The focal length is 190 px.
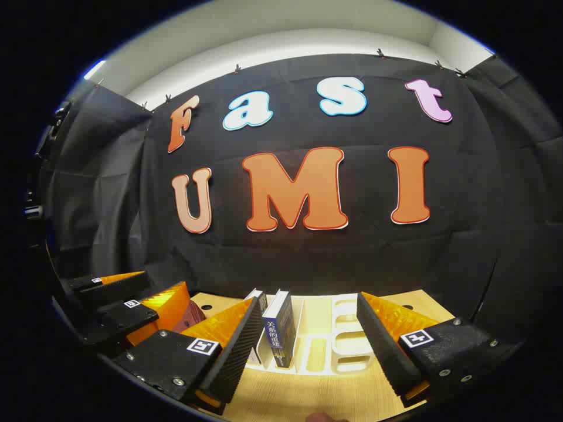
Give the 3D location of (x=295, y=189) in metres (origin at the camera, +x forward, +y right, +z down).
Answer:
(0.626, 0.045, -0.084)

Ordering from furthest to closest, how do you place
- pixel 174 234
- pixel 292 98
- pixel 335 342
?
pixel 174 234
pixel 292 98
pixel 335 342

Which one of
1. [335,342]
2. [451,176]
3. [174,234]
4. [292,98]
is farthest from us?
[174,234]

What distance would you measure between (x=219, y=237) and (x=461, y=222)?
3.313 feet

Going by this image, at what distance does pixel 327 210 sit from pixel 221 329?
55.3 centimetres

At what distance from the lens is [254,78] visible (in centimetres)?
70.5

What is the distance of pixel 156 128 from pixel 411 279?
62.62 inches

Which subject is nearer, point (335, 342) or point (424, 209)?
point (335, 342)

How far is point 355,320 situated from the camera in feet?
1.185

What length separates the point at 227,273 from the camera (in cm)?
76.8

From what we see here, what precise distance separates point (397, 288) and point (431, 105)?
0.944 metres

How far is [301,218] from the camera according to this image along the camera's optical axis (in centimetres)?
63.4

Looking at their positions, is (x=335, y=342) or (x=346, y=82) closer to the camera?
(x=335, y=342)

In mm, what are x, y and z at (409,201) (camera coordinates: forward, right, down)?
(541, 439, -39)

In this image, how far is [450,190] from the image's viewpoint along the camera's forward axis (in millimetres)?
500

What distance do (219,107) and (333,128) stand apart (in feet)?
1.816

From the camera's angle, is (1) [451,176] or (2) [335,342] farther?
(1) [451,176]

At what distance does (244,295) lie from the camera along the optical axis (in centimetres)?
78.4

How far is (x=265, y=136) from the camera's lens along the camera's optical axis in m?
0.676

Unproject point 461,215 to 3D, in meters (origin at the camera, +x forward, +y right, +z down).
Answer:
(0.492, 0.707, 0.013)

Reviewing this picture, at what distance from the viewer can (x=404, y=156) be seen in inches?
21.08

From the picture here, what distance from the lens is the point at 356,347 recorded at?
265mm

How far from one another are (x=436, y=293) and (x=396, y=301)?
24.0 cm
